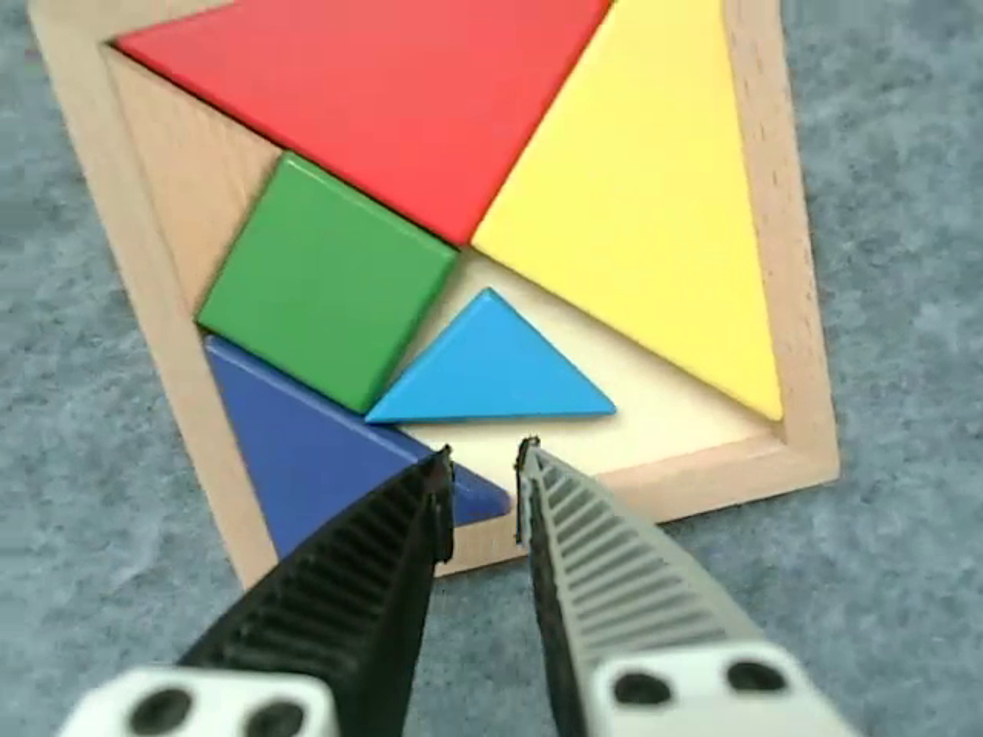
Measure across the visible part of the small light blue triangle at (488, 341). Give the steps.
Real span ~ 2.5 cm
Edges: (487, 289), (491, 419)
Span in the image = sqrt((491 - 487)**2 + (419 - 289)**2) = 130 px
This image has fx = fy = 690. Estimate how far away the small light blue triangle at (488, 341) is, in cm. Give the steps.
Depth = focal length * real span / span in the image = 690 * 2.5 / 130 = 13.3 cm
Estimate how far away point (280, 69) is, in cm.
11.7
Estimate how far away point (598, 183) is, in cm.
12.0
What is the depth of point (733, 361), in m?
0.127
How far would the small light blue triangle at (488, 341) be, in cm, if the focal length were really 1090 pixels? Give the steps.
Depth = focal length * real span / span in the image = 1090 * 2.5 / 130 = 21.0 cm
